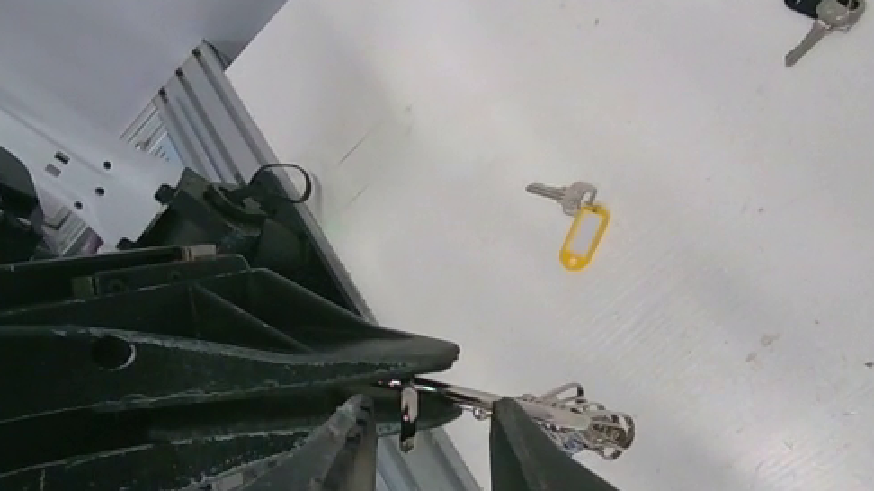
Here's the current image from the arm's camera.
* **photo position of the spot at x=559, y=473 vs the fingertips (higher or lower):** lower
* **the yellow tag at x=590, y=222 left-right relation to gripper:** right
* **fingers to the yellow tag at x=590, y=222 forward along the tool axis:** 0.281 metres
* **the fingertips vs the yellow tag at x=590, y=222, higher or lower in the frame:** lower
